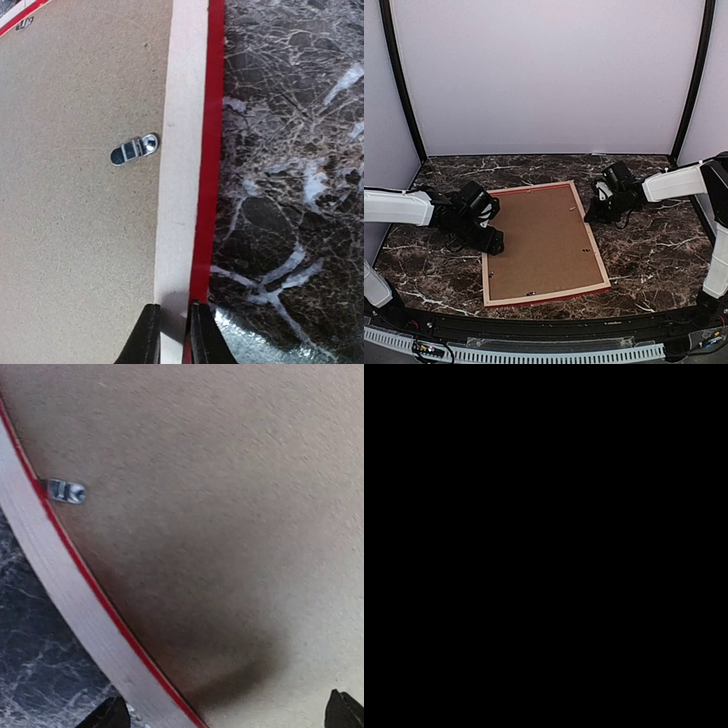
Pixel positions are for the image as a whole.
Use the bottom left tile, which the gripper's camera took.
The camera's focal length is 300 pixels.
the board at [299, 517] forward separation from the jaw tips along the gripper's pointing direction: 4.9 cm
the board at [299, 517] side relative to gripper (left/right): Right
